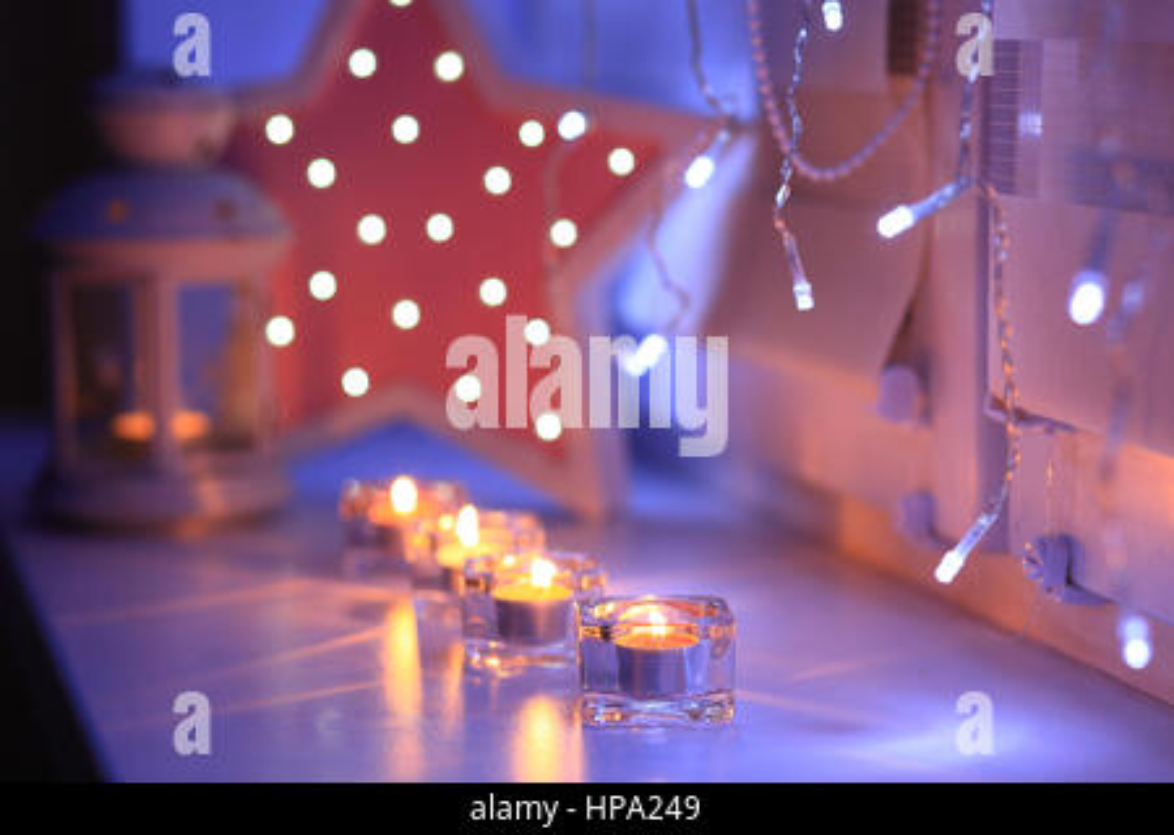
**Question:** depth from camera for the white lantern near (160,322)
Use a full sentence.
**Answer:** The white lantern near (160,322) is at a depth of 1.39 meters.

**Question:** What's the camera depth reading for the glass candle holder near (656,661)? Use a full sentence.
**Answer:** From where the picture was taken, the glass candle holder near (656,661) is about 1.08 meters away.

**Question:** I'm checking: the surface at (1164,703) further than 0.79 meters from the camera? Reply YES or NO.
**Answer:** YES

**Question:** Tell me the distance from the viewpoint to the lantern glass panel near (217,369). Use a full sentence.
**Answer:** The lantern glass panel near (217,369) has a depth from the camera of 1.42 meters.

**Question:** Farther one, the surface at (1083,484) or the surface at (750,215)? Use a full sentence.
**Answer:** Seen from the camera, of the surface at (1083,484) and the surface at (750,215) the further one is the surface at (750,215).

**Question:** The white lantern near (160,322) to the glass candle holder near (656,661), how far? Use a full sentence.
**Answer:** The vector from the white lantern near (160,322) to the glass candle holder near (656,661) has a length of 0.40 meters.

